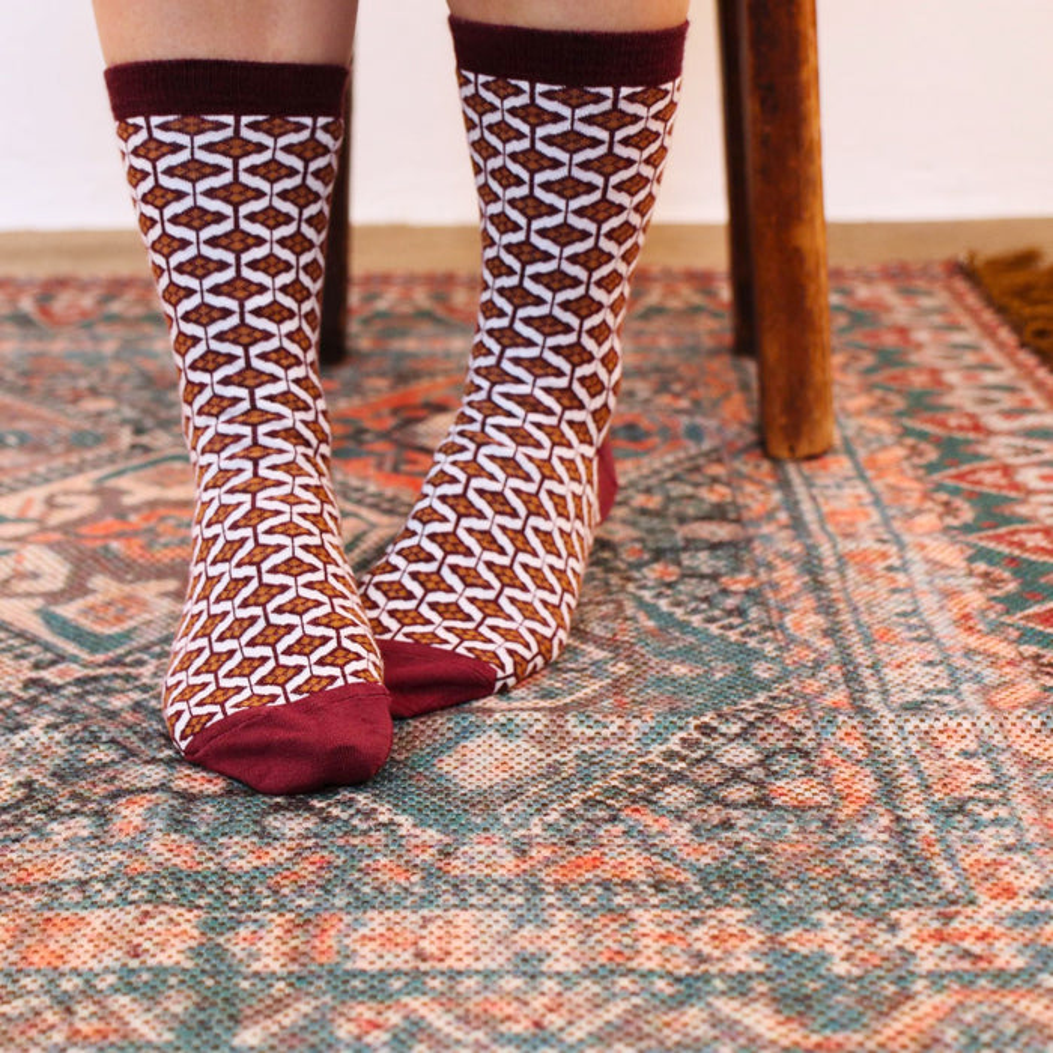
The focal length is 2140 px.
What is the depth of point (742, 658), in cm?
97.1
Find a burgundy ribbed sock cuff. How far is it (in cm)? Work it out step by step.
Location: (226, 89)
Edges: (109, 86), (343, 89)
Size in pixels = sqrt((343 - 109)^2 + (89 - 86)^2) = 234 px
Real size: about 10.2 cm
Distance = focal length * real size / size in pixels = 2140 * 10.2 / 234 = 93.3 cm
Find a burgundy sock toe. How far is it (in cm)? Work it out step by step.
Location: (301, 742)
Edges: (187, 758), (391, 727)
Size in pixels = sqrt((391 - 187)^2 + (758 - 727)^2) = 206 px
Real size: about 8.4 cm
Distance = focal length * real size / size in pixels = 2140 * 8.4 / 206 = 87.3 cm
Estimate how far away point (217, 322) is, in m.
0.954
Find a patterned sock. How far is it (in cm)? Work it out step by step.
Location: (251, 421)
Edges: (209, 60), (288, 788)
Size in pixels = sqrt((288 - 209)^2 + (788 - 60)^2) = 732 px
Real size: about 32.2 cm
Distance = focal length * real size / size in pixels = 2140 * 32.2 / 732 = 94.1 cm
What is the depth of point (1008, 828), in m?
0.840
